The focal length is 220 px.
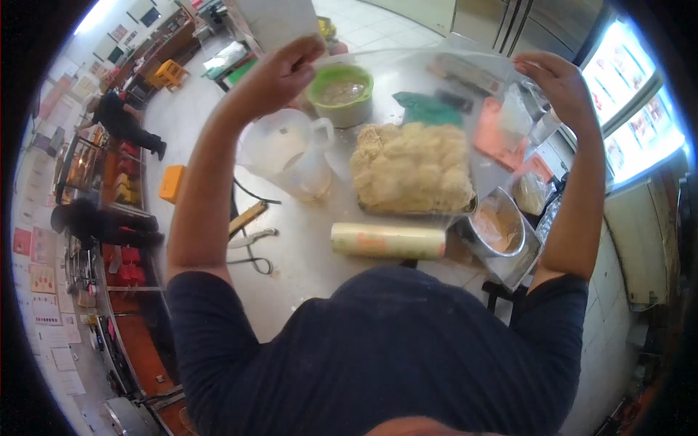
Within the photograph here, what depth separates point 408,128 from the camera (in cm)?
61.2

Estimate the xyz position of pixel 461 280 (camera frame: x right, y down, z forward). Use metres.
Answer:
(0.718, 0.339, 1.333)

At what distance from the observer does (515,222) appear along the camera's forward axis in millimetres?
820

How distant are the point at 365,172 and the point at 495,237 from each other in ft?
2.263

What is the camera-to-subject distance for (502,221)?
855 millimetres

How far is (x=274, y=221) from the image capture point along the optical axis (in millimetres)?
742

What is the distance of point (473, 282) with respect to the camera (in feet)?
4.184

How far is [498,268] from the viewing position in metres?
0.915

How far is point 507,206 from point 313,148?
34.68 inches

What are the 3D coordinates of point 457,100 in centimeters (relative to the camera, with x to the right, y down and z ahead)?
(42.0, -52.2, 72.1)

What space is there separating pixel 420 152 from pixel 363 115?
0.316 meters

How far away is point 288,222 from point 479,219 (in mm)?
827

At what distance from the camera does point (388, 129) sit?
603mm

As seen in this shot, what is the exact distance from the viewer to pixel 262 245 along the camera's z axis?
28.36 inches

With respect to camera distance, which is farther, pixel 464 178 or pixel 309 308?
pixel 464 178

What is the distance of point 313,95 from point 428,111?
0.424 meters

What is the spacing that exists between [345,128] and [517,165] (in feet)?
2.233

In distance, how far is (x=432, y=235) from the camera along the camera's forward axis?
577mm

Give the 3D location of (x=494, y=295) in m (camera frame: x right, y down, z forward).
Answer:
(0.880, 0.410, 1.153)
